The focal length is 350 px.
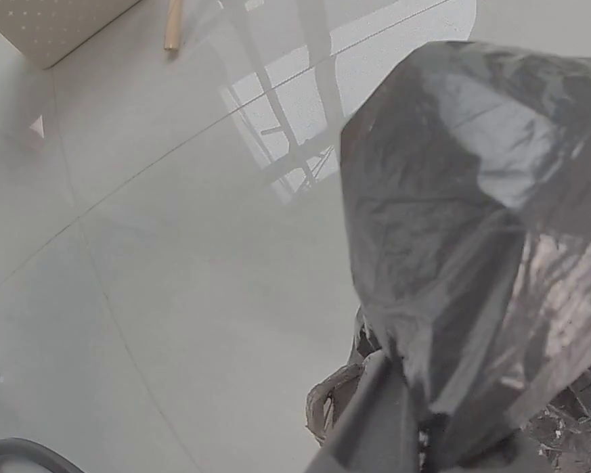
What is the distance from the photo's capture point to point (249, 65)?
552mm

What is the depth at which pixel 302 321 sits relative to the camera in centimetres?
45.2

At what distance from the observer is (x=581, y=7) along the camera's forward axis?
0.433 m

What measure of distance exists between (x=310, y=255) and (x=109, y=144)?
0.389m

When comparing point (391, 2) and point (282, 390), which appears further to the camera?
point (391, 2)

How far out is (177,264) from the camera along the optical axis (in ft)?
1.666

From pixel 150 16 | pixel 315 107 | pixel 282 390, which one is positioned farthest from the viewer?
pixel 150 16

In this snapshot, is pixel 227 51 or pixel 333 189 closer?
pixel 333 189

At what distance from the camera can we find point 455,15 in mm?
490

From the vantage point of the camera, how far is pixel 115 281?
1.720 feet

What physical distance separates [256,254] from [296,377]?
0.161 m

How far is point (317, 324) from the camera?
1.468 feet

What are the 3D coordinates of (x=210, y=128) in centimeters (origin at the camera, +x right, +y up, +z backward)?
(-13.5, 15.7, -54.0)

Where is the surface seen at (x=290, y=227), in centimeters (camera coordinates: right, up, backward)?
(-0.7, 1.1, -48.0)

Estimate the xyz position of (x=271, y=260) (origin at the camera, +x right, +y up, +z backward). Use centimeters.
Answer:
(-3.2, -3.1, -47.8)

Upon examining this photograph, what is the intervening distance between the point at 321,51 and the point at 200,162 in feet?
0.844

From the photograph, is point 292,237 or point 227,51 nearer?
point 292,237

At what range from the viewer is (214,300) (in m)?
0.485

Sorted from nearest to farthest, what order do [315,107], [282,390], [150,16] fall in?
[282,390] → [315,107] → [150,16]

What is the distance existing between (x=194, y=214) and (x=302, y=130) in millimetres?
193

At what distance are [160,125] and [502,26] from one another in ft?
2.010

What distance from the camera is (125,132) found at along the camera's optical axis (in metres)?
0.577

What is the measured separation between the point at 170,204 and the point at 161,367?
0.220 m
